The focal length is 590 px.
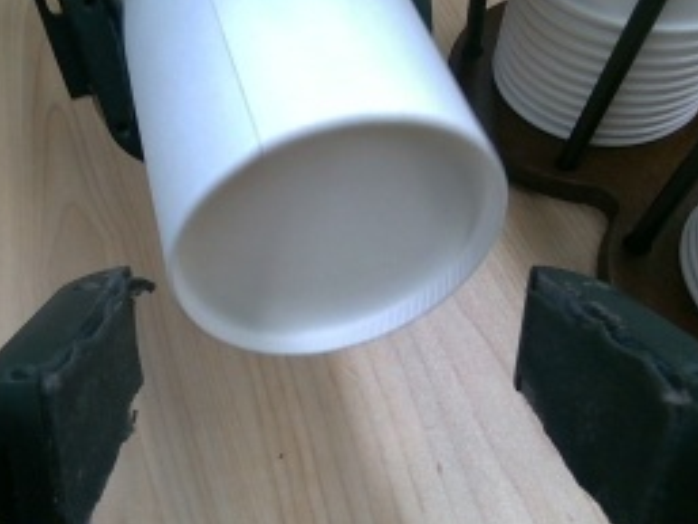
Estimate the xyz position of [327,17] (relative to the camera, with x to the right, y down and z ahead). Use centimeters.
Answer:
(-0.4, -3.9, 9.5)

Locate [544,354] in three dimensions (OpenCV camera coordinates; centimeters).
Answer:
(3.0, 1.4, 9.5)

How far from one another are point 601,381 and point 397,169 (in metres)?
0.04

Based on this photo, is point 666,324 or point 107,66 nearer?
point 666,324

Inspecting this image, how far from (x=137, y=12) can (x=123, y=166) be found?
133mm

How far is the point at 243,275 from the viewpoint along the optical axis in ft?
0.35

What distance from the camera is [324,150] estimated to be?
0.305 feet

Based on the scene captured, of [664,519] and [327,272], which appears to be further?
[327,272]

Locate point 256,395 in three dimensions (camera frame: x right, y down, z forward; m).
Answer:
(-0.030, 0.043, 0.187)

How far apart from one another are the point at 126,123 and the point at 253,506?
0.11 m

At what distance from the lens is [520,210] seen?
0.732 feet

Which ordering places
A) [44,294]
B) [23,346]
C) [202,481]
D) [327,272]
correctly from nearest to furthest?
[23,346]
[327,272]
[202,481]
[44,294]

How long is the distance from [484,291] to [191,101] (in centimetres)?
13.7

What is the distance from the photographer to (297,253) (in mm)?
108

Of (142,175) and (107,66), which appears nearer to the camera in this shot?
(107,66)

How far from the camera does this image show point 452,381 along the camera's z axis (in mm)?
190

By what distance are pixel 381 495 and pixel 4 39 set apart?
27.5cm

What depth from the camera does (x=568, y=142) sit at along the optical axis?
21.0 centimetres

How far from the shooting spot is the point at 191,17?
10.0cm

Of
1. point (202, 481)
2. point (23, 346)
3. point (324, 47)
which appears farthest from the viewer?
point (202, 481)

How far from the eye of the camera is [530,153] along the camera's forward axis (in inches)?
8.74

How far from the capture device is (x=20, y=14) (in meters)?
0.29
